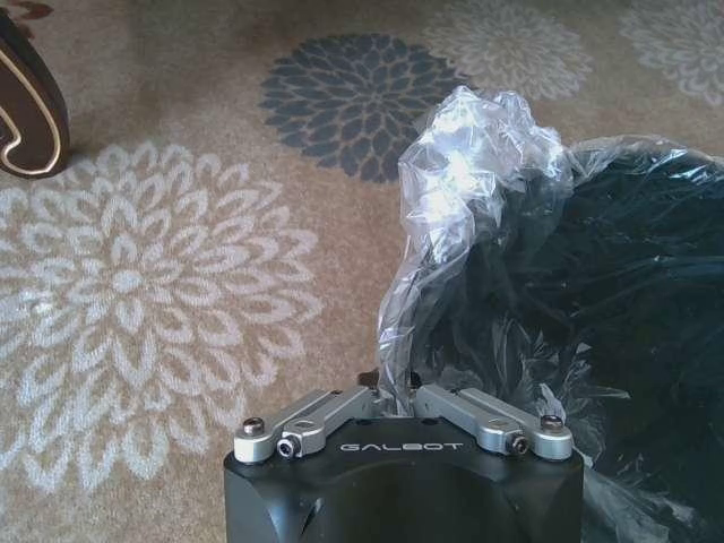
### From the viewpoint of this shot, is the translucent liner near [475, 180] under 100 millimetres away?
nope

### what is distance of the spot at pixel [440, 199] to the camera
Close to 182 millimetres.

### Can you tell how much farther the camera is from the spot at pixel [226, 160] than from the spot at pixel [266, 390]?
It's 159 millimetres deeper.

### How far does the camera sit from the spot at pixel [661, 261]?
I'd estimate 224 millimetres.

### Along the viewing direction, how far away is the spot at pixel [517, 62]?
The depth is 843 millimetres.

